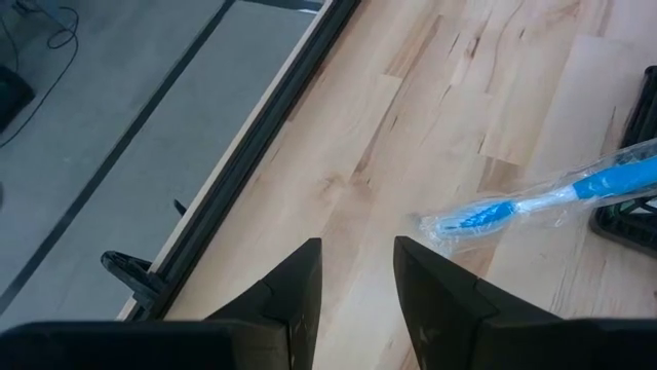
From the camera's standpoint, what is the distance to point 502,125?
0.946ft

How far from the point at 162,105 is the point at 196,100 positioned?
0.209 meters

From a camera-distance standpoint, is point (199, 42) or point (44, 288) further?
point (199, 42)

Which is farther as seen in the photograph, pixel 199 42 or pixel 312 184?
pixel 199 42

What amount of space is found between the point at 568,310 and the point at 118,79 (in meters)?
2.356

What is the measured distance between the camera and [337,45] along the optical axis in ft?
1.235

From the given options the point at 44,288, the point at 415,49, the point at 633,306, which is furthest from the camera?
the point at 44,288

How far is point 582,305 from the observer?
0.728 ft

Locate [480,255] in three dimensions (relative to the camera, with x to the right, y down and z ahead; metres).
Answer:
(0.114, 0.051, 0.251)

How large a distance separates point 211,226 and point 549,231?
0.927 feet

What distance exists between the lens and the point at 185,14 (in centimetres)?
204.1

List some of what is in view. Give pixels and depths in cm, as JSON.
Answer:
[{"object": "black rail", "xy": [257, 144], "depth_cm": 33.5}]

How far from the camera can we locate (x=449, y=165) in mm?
286

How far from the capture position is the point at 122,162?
5.482 feet

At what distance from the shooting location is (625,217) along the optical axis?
0.214 meters

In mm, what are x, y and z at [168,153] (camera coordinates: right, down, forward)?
(-788, -169, 1613)

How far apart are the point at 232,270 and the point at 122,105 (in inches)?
77.54

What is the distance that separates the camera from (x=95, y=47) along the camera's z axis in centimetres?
216.1
